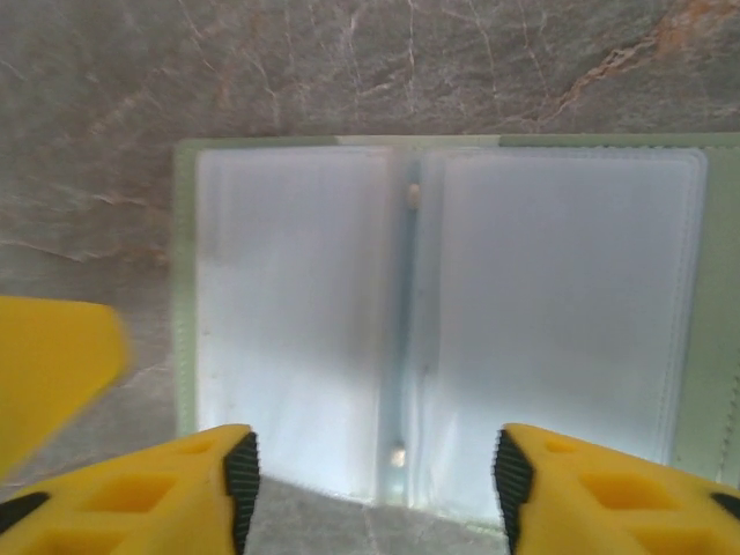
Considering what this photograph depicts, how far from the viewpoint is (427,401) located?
119mm

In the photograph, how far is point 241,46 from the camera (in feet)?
0.45

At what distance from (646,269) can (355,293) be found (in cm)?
7.2

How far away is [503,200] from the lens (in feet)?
0.37

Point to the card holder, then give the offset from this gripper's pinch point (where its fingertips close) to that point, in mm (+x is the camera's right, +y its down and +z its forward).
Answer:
(439,312), offset (16, -25, 22)

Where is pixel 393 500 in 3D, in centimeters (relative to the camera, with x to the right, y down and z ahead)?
(0.5, 6.4, 12.7)

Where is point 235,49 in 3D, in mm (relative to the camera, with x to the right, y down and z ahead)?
(-42, -68, 137)

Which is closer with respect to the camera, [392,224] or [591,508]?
[591,508]

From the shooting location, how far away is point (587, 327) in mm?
107

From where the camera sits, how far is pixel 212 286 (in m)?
0.15

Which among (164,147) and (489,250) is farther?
(164,147)

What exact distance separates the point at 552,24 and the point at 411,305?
7.6 centimetres

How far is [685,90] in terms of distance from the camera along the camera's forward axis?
0.325 feet

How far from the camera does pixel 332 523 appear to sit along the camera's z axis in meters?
0.14

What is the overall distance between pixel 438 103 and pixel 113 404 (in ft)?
0.52

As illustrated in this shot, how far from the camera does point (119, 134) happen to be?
156 mm

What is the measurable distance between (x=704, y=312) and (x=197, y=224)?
0.14 meters

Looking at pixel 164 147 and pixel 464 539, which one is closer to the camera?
pixel 464 539
